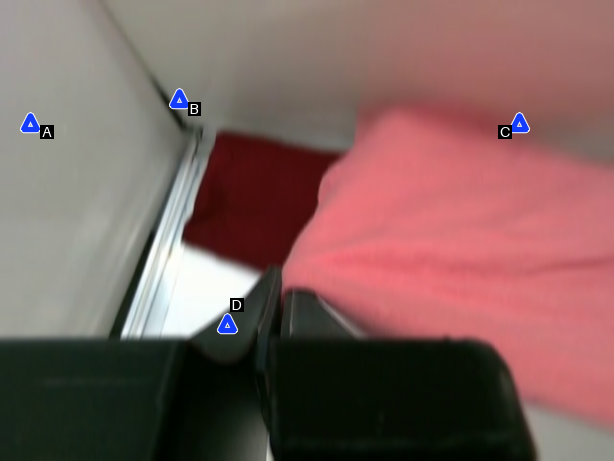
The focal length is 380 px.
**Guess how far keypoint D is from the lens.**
about 3.5 inches

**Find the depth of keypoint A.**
about 15.6 inches

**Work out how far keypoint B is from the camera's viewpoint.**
about 23.5 inches

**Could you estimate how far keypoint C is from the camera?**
about 18.8 inches

